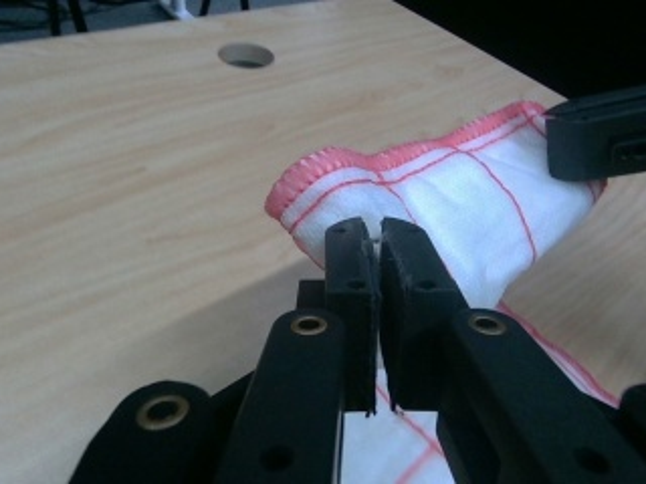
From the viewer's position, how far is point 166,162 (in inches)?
11.13

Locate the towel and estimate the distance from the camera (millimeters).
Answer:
[467, 196], 131 millimeters

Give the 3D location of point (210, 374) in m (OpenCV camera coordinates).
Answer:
(-0.049, 0.058, 0.193)

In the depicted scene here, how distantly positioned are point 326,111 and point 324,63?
8.1 cm

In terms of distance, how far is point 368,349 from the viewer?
7.9 centimetres

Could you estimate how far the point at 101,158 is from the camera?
27.7 centimetres

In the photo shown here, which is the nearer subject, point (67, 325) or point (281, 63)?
point (67, 325)

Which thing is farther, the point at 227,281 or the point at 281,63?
the point at 281,63

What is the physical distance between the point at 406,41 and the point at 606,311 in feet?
1.125

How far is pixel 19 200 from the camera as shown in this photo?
0.244 m

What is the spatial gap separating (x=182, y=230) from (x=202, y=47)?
22.5 cm

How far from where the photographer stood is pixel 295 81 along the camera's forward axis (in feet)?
1.233

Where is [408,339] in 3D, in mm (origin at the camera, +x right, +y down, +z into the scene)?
(15, 17, 76)

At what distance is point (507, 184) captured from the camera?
0.148m

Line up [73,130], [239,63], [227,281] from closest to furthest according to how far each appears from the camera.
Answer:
[227,281], [73,130], [239,63]

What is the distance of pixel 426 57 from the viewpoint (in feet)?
1.468

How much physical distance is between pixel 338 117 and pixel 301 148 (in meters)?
0.053

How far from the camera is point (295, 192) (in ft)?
0.332
